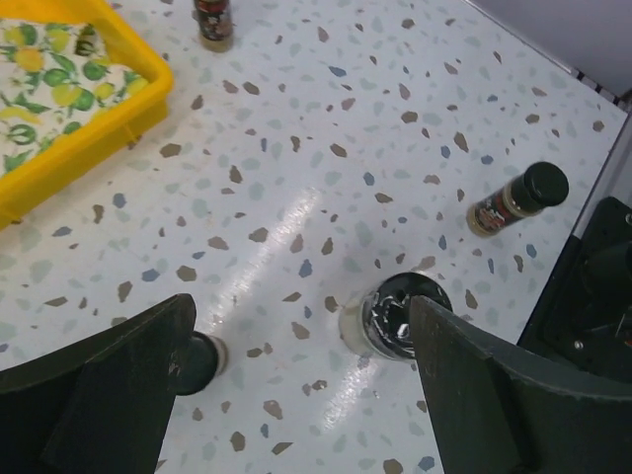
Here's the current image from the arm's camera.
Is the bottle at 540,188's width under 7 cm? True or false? True.
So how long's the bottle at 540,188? Approx. 10.6 cm.
